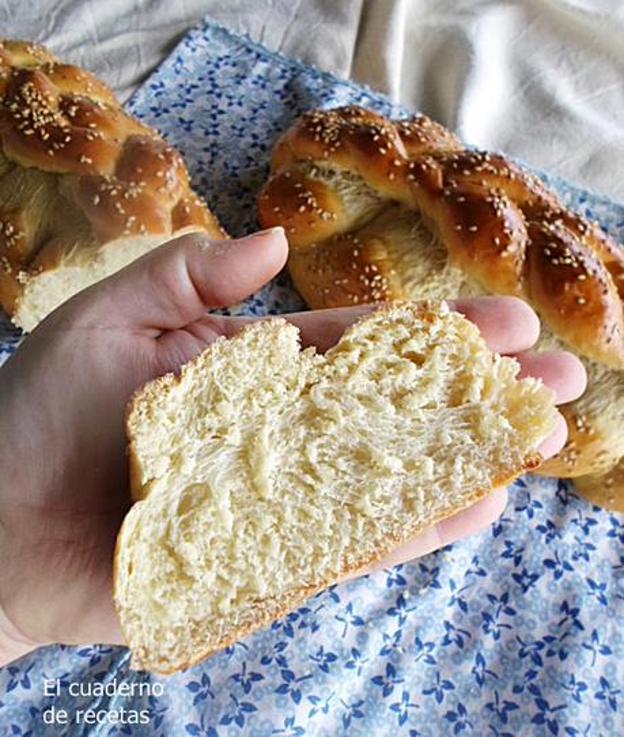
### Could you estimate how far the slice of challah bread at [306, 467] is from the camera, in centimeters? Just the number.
30.8

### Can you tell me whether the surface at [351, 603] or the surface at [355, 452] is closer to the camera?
surface at [355, 452]

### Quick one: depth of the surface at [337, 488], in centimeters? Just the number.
30.7

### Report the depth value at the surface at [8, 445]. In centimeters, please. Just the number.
34.0

